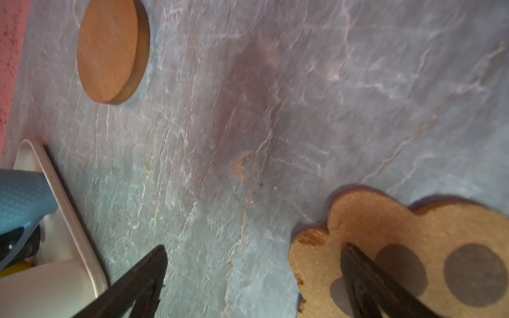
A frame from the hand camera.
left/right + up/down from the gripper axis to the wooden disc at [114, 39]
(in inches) left 5.2 in, up 4.1 in
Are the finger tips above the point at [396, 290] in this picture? yes
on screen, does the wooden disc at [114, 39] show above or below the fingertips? above
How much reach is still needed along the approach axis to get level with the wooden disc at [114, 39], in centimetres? about 14.4 cm
